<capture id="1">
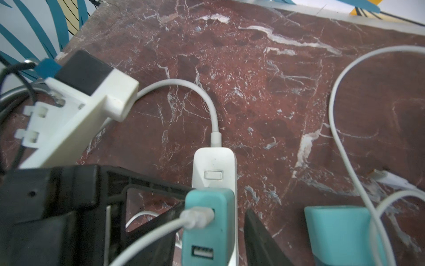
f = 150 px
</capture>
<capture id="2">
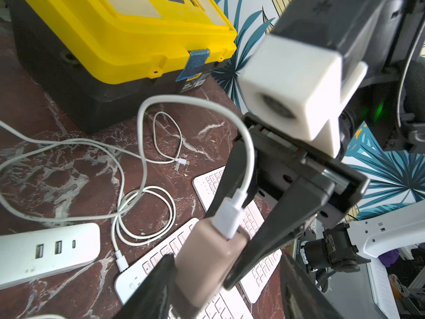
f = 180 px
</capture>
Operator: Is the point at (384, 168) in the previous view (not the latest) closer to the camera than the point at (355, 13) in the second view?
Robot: No.
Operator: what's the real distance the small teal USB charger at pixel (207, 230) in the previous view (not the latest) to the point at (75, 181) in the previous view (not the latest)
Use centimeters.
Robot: 7.4 centimeters.
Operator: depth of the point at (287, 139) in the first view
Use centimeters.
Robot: 15.7 centimeters.
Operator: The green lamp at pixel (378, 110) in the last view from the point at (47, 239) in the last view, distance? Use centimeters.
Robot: 35.4 centimeters.
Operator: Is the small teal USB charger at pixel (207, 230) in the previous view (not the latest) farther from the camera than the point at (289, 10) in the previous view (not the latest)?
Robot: No.
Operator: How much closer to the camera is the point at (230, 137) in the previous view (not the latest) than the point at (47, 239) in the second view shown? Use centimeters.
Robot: 3.4 centimeters.
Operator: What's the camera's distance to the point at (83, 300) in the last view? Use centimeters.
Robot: 21.7 centimeters.
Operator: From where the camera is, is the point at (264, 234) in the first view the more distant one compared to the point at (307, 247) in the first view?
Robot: No.
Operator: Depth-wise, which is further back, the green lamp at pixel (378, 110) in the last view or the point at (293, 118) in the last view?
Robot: The green lamp at pixel (378, 110) in the last view.
